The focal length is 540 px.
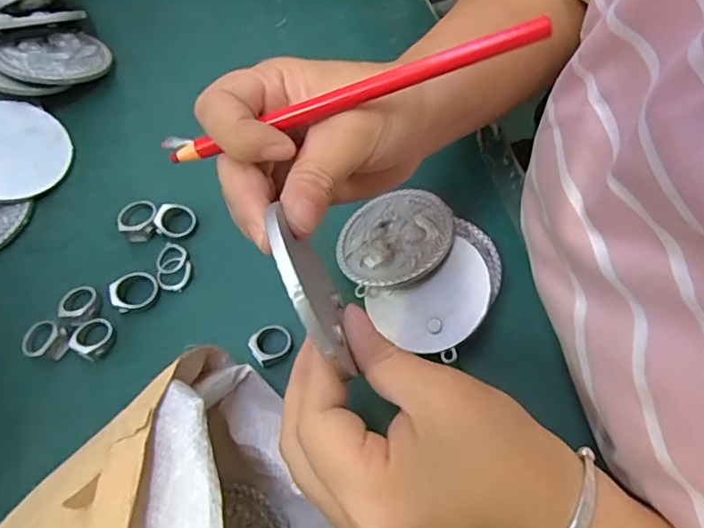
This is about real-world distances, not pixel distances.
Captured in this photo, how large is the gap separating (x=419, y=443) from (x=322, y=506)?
1.62 inches

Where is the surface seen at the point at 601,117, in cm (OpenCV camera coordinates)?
(11.1, -6.5, 22.4)

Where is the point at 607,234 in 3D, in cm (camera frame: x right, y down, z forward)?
(11.5, -1.4, 23.0)

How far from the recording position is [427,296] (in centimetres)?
31.5

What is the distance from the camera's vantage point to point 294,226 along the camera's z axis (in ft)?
0.70

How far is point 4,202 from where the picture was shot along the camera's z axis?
39.0 centimetres

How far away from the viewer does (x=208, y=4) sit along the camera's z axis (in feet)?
1.48

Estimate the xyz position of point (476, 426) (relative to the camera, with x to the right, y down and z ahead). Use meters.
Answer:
(0.045, 0.057, 0.189)

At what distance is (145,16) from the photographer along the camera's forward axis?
45.5 centimetres

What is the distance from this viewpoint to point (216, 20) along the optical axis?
0.45 m

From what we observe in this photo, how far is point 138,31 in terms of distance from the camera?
1.472 ft

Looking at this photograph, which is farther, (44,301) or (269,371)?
(44,301)

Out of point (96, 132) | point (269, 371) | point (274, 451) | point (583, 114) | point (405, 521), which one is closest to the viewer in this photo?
point (405, 521)

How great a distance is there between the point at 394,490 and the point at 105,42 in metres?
0.42

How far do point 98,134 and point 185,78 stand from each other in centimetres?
7.7

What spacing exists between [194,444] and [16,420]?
0.19 meters

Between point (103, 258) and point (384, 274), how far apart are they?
0.19 m

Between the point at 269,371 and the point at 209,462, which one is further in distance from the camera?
the point at 269,371

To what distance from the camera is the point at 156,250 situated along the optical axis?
37.3cm

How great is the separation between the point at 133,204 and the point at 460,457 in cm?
29.3

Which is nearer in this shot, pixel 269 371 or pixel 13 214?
pixel 269 371

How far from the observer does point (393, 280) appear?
0.31m

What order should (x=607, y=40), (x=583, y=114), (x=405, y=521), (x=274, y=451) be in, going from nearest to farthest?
(x=405, y=521) < (x=607, y=40) < (x=583, y=114) < (x=274, y=451)
